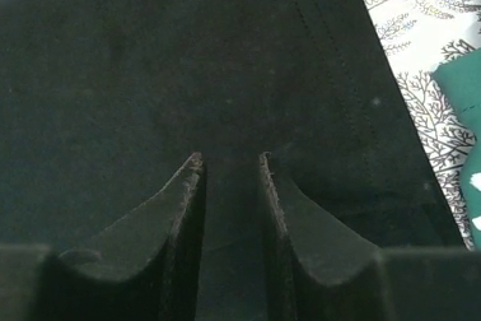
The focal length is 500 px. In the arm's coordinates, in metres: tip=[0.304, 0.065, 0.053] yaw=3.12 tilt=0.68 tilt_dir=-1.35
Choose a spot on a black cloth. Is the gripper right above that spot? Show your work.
Black cloth: pixel (205, 28)
Spot straight below the gripper: (250, 133)
Gap right in the image: about -0.017 m
Gap up in the image: about 0.038 m
Image right, in the arm's axes = (cos(yaw), sin(yaw)) = (cos(3.12), sin(3.12)) = (-1.000, 0.022)
Image up, in the arm's axes = (-sin(yaw), cos(yaw)) = (-0.022, -1.000)
Move = gap right * image right + gap up * image up = -0.017 * (-1.000, 0.022) + 0.038 * (-0.022, -1.000) = (0.016, -0.038) m
Goal = tip + move = (0.304, 0.065) + (0.016, -0.038) = (0.320, 0.027) m
Length of the move = sqrt(0.016^2 + (-0.038)^2) = 0.041 m
Lined up (within 0.02 m)? 0.041 >= 0.02, so no
